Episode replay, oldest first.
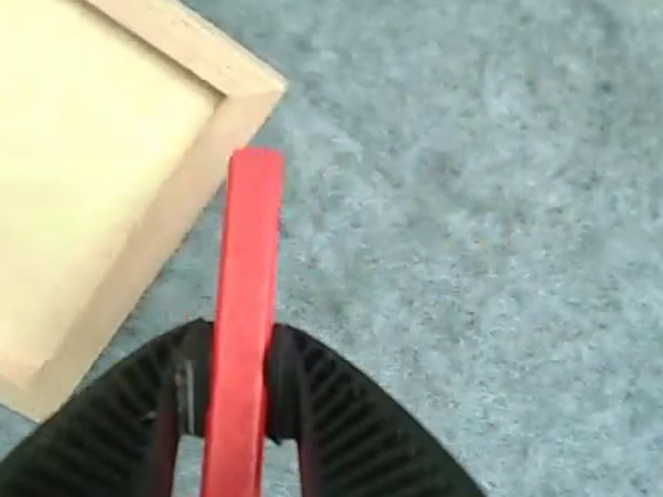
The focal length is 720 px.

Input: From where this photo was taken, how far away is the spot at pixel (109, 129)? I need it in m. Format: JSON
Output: {"answer_m": 0.165}
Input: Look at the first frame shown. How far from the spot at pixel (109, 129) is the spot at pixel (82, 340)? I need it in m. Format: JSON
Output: {"answer_m": 0.058}
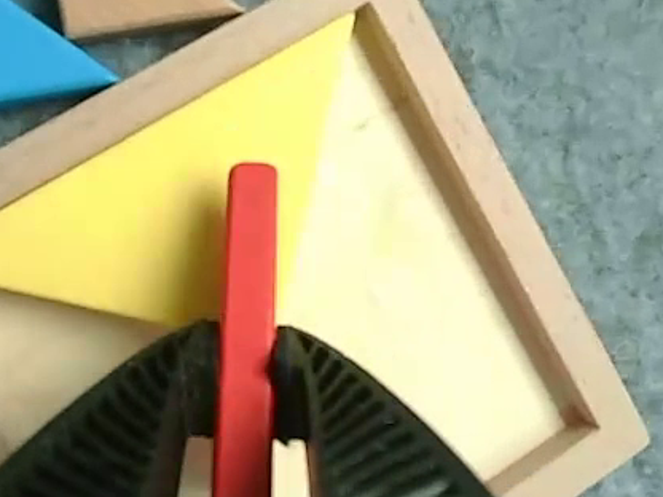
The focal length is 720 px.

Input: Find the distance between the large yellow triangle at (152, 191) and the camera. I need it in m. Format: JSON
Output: {"answer_m": 0.131}
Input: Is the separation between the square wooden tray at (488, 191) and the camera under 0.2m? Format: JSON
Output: {"answer": true}
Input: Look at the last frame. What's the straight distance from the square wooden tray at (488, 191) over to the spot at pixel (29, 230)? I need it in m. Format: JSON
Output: {"answer_m": 0.089}
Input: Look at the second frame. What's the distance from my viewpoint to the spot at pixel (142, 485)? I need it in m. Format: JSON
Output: {"answer_m": 0.088}
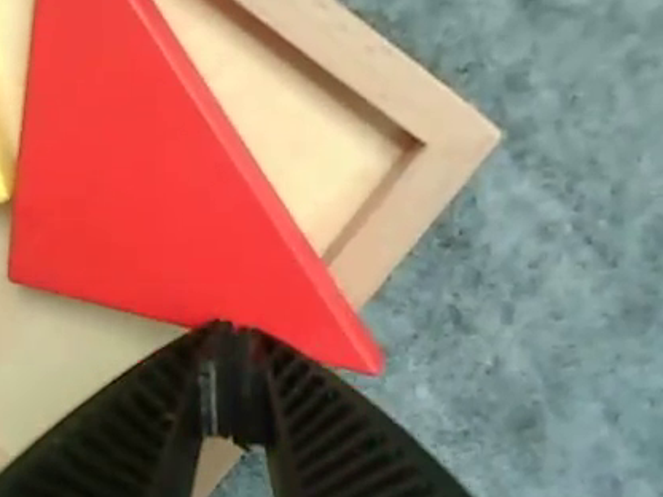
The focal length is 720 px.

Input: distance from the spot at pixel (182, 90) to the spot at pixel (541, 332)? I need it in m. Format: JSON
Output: {"answer_m": 0.083}
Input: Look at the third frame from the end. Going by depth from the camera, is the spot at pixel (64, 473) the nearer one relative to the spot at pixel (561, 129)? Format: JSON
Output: {"answer": true}
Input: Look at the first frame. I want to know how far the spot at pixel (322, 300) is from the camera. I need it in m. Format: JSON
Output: {"answer_m": 0.192}
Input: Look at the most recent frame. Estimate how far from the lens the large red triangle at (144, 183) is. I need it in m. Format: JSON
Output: {"answer_m": 0.115}
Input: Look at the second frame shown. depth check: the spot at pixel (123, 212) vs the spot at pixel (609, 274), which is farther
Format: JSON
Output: {"answer": "spot at pixel (609, 274)"}
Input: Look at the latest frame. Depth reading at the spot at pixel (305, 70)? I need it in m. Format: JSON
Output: {"answer_m": 0.121}
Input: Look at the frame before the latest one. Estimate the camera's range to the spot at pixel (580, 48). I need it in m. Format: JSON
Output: {"answer_m": 0.161}
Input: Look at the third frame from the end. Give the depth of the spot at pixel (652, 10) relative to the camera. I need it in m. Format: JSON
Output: {"answer_m": 0.160}
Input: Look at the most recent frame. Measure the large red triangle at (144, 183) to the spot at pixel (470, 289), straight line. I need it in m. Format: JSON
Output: {"answer_m": 0.065}
